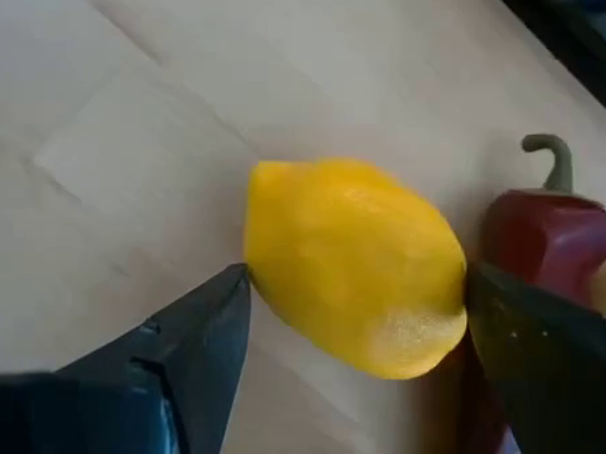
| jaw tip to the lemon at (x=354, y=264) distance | 0.5 inches. |
